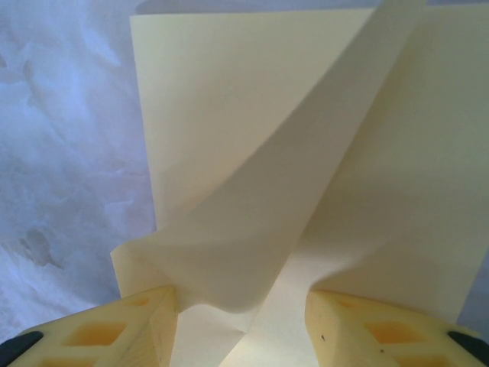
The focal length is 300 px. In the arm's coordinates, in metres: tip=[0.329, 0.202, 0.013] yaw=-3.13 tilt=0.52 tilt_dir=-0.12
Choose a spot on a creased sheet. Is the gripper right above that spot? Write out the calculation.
Creased sheet: pixel (223, 251)
Spot straight below the gripper: (250, 295)
Gap right in the picture ≈ -0.009 m
Gap up in the picture ≈ 0.014 m
Picture right, in the arm's axes = (cos(yaw), sin(yaw)) = (cos(-3.13), sin(-3.13)) = (-1.000, -0.012)
Picture up, in the arm's axes = (-sin(yaw), cos(yaw)) = (0.012, -1.000)
Move = gap right × picture right + gap up × picture up = -0.009 × (-1.000, -0.012) + 0.014 × (0.012, -1.000) = (0.009, -0.014) m
Goal = tip + move = (0.329, 0.202) + (0.009, -0.014) = (0.338, 0.188) m
Length of the move = √(0.009² + (-0.014)²) = 0.017 m
Lined up (within 0.02 m)? 0.017 < 0.02, so yes
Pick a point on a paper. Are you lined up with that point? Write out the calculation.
Paper: pixel (255, 111)
Spot straight below the gripper: (250, 295)
Gap right in the picture ≈ 0.001 m
Gap up in the picture ≈ 0.057 m
Picture right, in the arm's axes = (cos(yaw), sin(yaw)) = (cos(-3.13), sin(-3.13)) = (-1.000, -0.012)
Picture up, in the arm's axes = (-sin(yaw), cos(yaw)) = (0.012, -1.000)
Move = gap right × picture right + gap up × picture up = 0.001 × (-1.000, -0.012) + 0.057 × (0.012, -1.000) = (0.000, -0.057) m
Goal = tip + move = (0.329, 0.202) + (0.000, -0.057) = (0.329, 0.145) m
Length of the move = √(0.000² + (-0.057)²) = 0.057 m
Lined up (within 0.02 m)? 0.057 ≥ 0.02, so no
